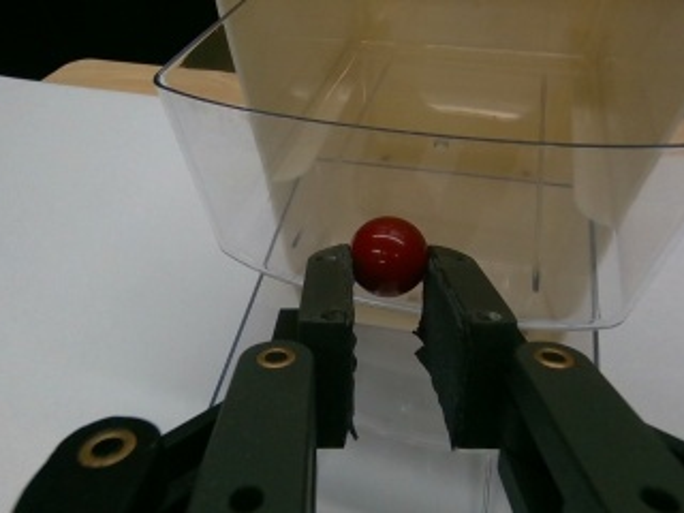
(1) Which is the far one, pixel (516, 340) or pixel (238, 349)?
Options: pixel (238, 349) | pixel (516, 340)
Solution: pixel (238, 349)
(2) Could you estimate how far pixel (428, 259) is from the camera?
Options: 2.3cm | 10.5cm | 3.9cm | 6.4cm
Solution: 10.5cm
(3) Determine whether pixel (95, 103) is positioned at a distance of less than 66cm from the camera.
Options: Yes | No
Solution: Yes
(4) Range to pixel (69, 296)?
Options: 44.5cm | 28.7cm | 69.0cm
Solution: 28.7cm
